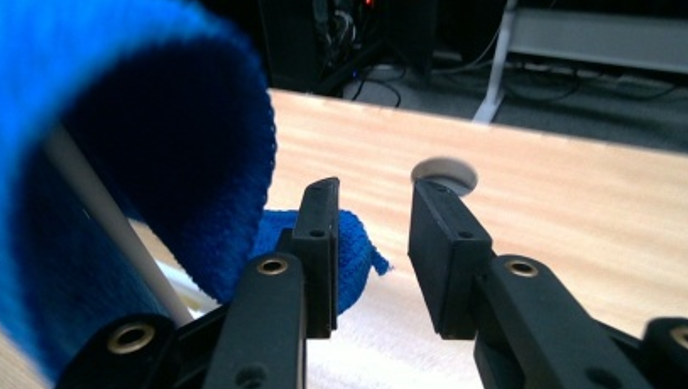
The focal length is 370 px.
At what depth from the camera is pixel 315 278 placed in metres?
0.077

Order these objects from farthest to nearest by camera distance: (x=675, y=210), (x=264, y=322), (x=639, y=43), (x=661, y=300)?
1. (x=639, y=43)
2. (x=675, y=210)
3. (x=661, y=300)
4. (x=264, y=322)

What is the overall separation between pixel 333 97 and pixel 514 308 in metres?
1.668

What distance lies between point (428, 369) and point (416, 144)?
19.0 centimetres

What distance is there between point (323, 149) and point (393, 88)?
1469mm

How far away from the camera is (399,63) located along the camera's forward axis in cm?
189.1

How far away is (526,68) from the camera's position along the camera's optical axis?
169.9 centimetres

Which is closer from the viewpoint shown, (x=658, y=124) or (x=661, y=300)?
(x=661, y=300)

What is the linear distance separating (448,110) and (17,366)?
1.527m

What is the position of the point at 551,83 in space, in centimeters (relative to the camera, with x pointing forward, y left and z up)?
(161.3, -91.9, 49.0)

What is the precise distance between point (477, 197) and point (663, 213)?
117 millimetres

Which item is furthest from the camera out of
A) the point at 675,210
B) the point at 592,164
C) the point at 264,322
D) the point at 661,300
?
the point at 592,164

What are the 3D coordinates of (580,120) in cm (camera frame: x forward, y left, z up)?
(139.7, -90.7, 28.2)

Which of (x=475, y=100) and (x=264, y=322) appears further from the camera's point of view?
(x=475, y=100)

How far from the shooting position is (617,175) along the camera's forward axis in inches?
10.51

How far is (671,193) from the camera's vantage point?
250mm

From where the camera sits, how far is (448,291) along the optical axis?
0.079 metres

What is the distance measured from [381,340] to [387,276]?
0.132ft

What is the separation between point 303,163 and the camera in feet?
1.025

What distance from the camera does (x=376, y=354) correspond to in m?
0.188

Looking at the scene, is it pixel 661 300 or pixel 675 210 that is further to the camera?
pixel 675 210

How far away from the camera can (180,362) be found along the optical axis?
0.199 feet

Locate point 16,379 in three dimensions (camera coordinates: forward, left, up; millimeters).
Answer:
(193, 172, -97)
